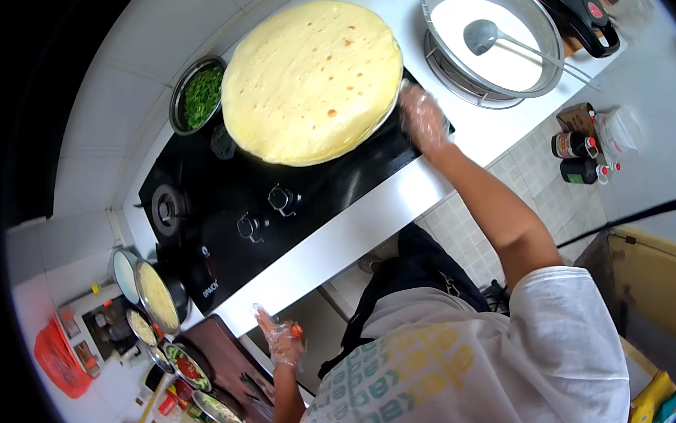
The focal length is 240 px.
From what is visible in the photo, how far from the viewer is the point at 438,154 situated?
32.4 centimetres

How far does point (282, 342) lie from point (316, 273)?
17.3cm

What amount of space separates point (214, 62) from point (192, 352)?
2.632ft

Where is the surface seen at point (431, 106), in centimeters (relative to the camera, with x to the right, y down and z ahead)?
(14.0, -16.5, 32.5)

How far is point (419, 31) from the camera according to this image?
364 mm

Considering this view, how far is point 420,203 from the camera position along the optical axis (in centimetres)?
41.4

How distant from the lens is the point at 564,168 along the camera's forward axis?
99.5 centimetres

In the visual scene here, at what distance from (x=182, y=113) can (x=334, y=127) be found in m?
0.43

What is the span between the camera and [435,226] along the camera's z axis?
1153 millimetres

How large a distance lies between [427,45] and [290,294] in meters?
0.59

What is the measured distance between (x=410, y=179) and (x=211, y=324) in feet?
2.00

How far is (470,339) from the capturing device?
5.94 inches

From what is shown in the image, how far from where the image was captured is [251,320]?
1.715 feet

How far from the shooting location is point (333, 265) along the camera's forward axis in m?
0.45

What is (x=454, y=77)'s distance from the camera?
0.36 m

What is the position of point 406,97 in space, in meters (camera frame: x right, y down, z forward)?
(0.104, -0.184, 0.341)

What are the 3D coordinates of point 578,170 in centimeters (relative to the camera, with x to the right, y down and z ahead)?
(140.9, -27.0, 85.5)

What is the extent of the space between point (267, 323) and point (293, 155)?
14.71 inches
